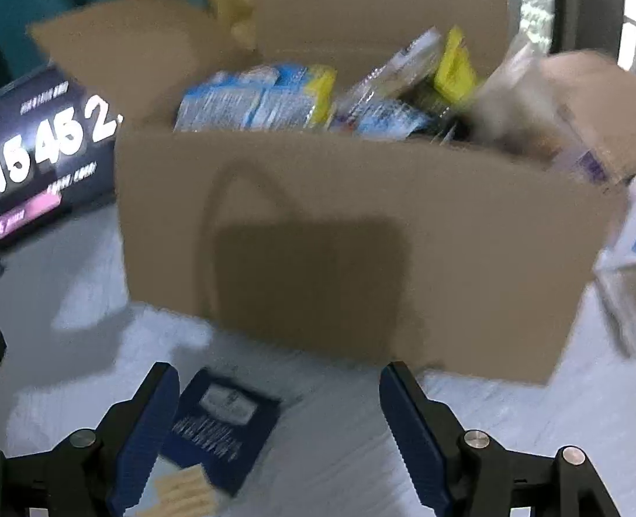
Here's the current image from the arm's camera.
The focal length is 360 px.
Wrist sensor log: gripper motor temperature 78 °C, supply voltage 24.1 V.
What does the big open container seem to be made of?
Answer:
It seems to be made of brown cardboard.
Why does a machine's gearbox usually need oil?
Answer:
Oil reduces friction and wear between the gear teeth and helps carry heat away.
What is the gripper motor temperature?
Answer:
78 °C
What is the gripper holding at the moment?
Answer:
Nothing; its jaws are empty.
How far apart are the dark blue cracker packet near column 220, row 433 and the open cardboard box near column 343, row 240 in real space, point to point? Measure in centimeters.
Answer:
11.4 centimetres
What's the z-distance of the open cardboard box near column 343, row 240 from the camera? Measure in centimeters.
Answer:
16.2 centimetres
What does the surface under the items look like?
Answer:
It is a pale, greyish-white surface with shadows falling across it.
